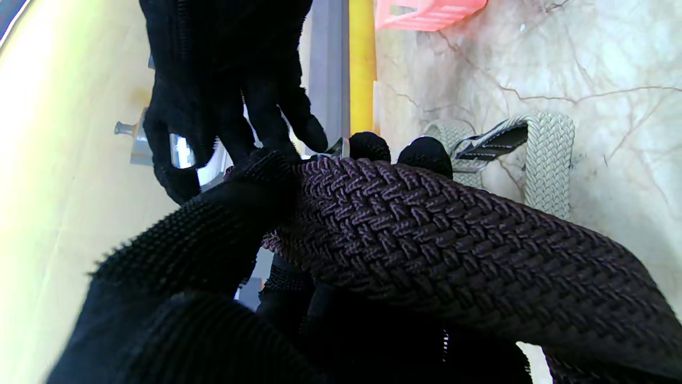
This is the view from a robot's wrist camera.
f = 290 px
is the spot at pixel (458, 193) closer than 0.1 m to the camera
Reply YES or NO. YES.
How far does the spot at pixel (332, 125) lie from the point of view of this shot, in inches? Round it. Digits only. 22
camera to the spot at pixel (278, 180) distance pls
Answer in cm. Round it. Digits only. 9
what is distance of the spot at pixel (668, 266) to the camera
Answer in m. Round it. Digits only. 0.13
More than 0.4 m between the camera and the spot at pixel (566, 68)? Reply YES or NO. NO.
